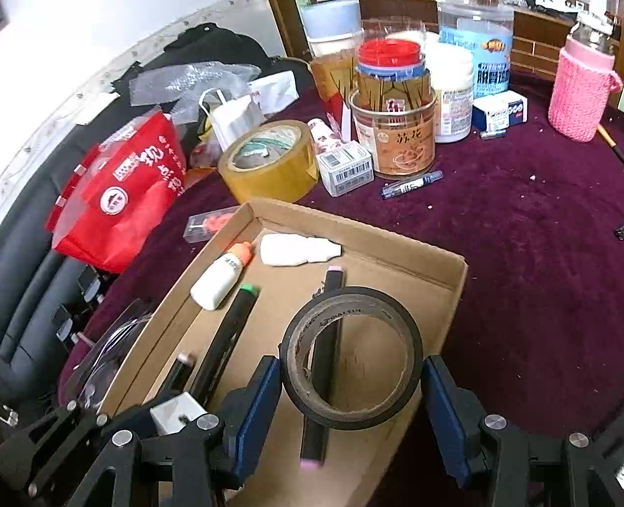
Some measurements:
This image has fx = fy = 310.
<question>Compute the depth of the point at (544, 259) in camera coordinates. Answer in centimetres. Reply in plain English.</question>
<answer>As far as I can tell, the point at (544, 259) is 20.6 cm from the camera.</answer>
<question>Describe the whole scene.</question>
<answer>A robot gripper holds a roll of black tape above an open cardboard box containing markers and small white bottles. The box sits on a dark purple cloth, with a roll of tan tape, jars, small boxes and a pink-covered bottle behind it. On the left, a red bag and some clear plastic rest near a black padded seat.</answer>
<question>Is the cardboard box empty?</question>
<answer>No, there are items in it.</answer>
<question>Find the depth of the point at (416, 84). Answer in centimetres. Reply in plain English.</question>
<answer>In camera coordinates, the point at (416, 84) has a depth of 22.3 cm.</answer>
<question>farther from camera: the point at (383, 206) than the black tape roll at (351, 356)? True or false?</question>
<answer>true</answer>
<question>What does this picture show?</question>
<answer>A gripper is holding a roll of tape over a cardboard box on a cluttered surface covered with purple cloth.</answer>
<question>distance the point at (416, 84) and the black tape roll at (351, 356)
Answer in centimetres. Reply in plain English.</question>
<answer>The real-world distance between the point at (416, 84) and the black tape roll at (351, 356) is approximately 22.8 cm.</answer>
